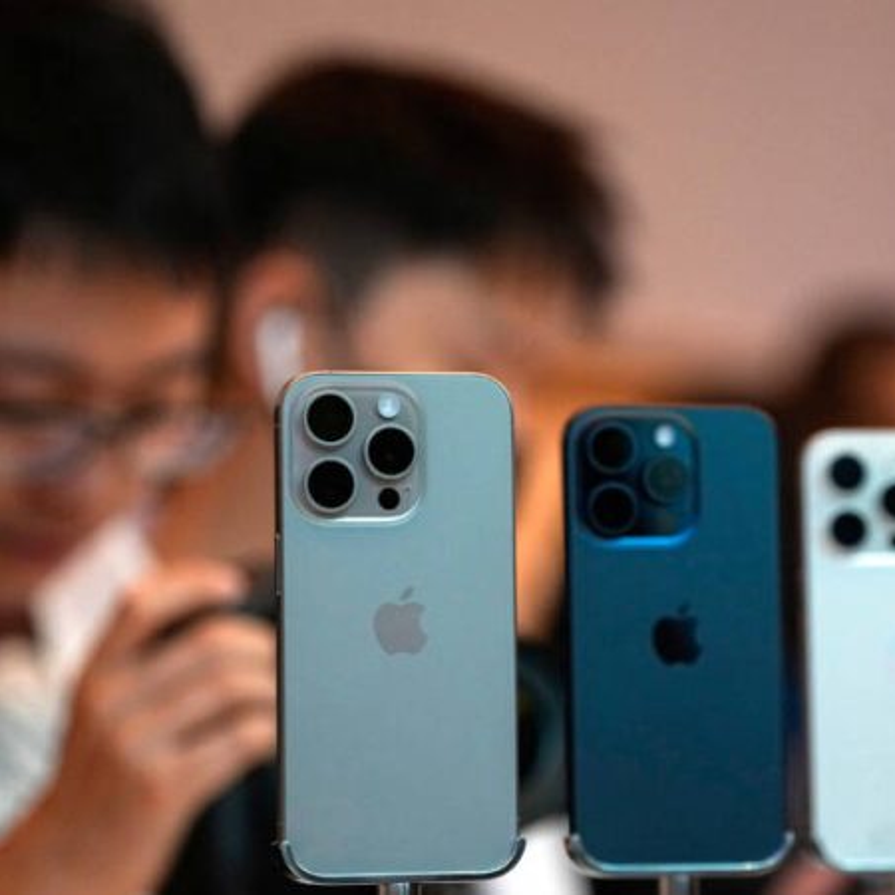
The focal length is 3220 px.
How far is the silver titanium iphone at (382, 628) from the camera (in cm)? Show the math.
Edges: (395, 374), (401, 885)
True span parallel to the image plane ≈ 15.4 cm
Span in pixels = √((401 − 395)² + (885 − 374)²) = 511 px
Depth = focal length × true span / span in pixels = 3220 × 15.4 / 511 = 97.0 cm
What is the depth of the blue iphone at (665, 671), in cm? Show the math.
Edges: (673, 407), (679, 874)
True span parallel to the image plane ≈ 14.6 cm
Span in pixels = √((679 − 673)² + (874 − 407)²) = 467 px
Depth = focal length × true span / span in pixels = 3220 × 14.6 / 467 = 100.7 cm
